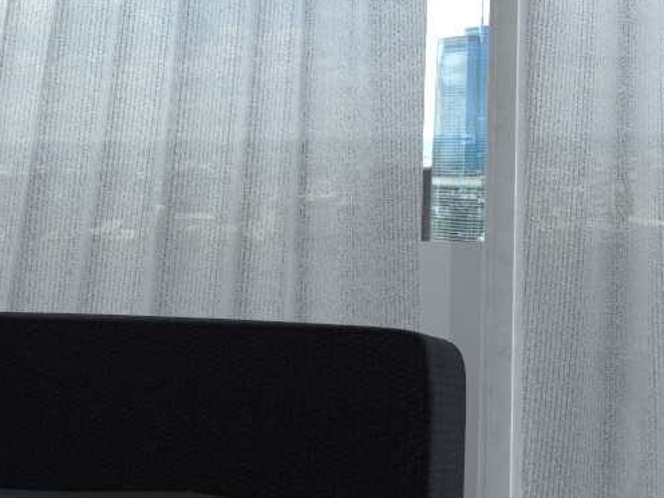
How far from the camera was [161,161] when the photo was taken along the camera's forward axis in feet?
7.07

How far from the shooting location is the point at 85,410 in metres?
1.37

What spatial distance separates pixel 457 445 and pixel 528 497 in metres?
0.49

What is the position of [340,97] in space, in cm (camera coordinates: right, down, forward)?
(2, -26, 205)

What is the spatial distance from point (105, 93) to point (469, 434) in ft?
2.95

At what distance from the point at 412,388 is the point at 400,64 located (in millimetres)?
883

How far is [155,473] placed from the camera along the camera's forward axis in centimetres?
133

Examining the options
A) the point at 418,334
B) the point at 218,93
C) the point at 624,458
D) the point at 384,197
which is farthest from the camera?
the point at 218,93

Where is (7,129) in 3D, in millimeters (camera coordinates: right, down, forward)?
(-617, -228, 2258)

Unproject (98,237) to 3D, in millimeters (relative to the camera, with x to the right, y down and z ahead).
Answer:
(-414, -22, 2132)

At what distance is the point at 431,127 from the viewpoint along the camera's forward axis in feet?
6.86

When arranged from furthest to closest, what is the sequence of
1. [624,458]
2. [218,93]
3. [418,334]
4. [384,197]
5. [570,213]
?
[218,93] > [384,197] > [570,213] > [624,458] > [418,334]

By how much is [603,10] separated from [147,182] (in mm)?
873

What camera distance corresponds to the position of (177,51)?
2.11 metres

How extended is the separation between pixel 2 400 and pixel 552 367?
82 centimetres

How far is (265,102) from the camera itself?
6.83ft

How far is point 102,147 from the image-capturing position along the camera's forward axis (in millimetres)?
2159

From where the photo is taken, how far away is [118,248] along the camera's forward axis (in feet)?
7.04

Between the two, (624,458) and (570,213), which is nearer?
(624,458)

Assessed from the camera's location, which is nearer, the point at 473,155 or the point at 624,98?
the point at 624,98

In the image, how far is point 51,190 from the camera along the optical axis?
2178mm

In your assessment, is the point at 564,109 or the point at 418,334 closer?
the point at 418,334

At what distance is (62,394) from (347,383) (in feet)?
1.11
